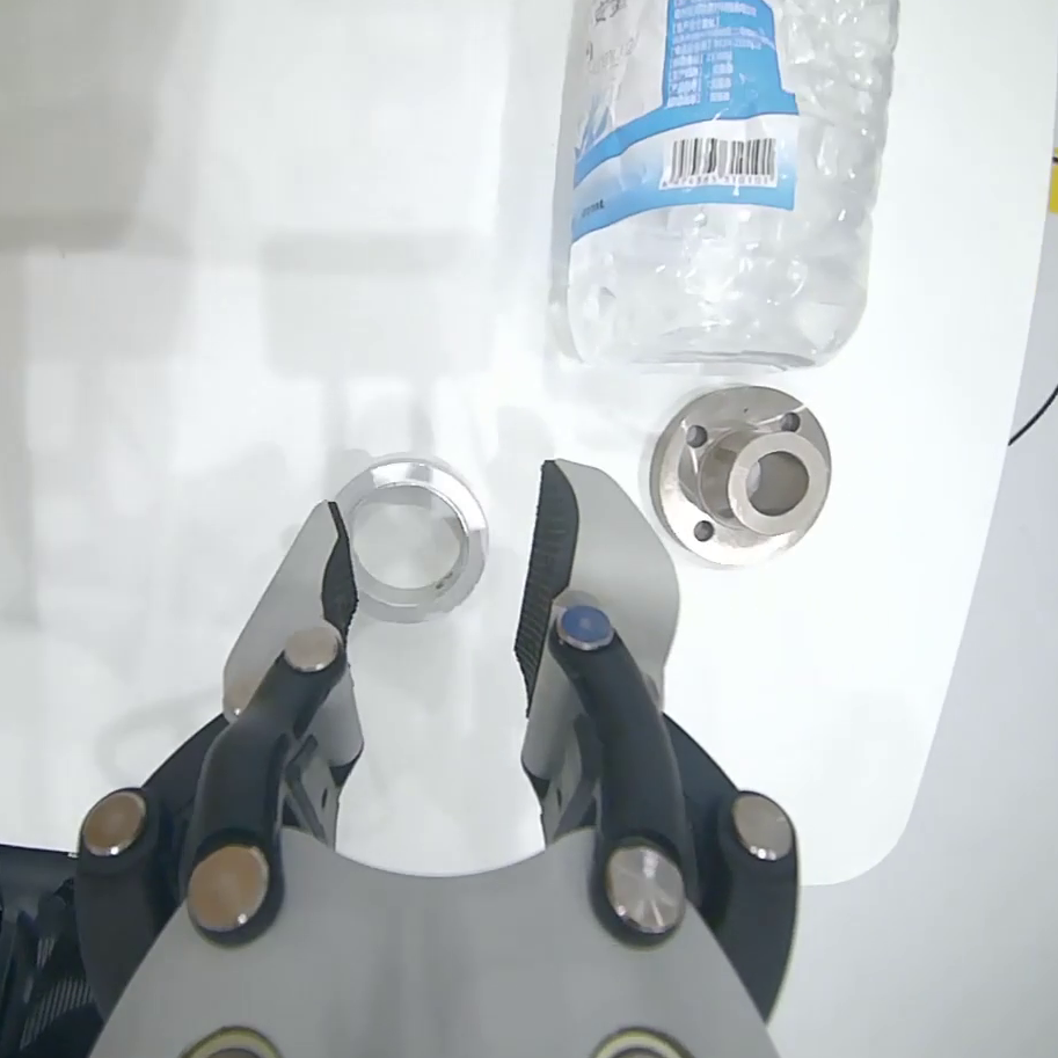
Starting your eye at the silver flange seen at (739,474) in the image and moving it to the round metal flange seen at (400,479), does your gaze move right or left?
left
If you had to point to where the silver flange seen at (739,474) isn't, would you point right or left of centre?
left
